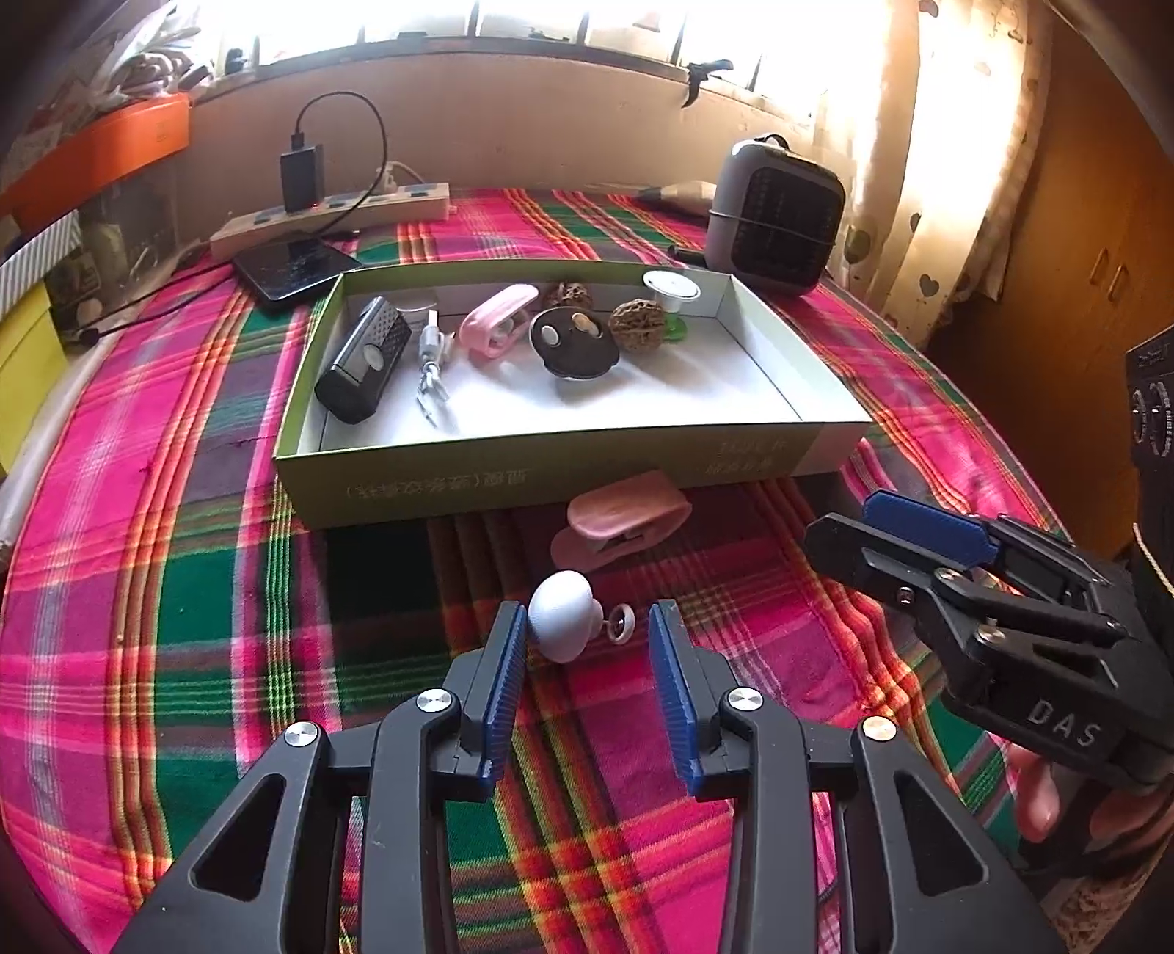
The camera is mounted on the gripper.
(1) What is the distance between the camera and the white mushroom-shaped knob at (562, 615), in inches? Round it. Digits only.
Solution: 5
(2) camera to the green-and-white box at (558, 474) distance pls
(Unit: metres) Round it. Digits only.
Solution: 0.15
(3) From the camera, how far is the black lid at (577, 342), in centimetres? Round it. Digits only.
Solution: 21
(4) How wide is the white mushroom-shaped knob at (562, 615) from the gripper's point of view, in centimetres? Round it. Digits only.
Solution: 2
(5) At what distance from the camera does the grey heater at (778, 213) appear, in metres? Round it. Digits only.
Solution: 0.29
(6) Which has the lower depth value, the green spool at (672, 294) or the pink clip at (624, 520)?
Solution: pink clip
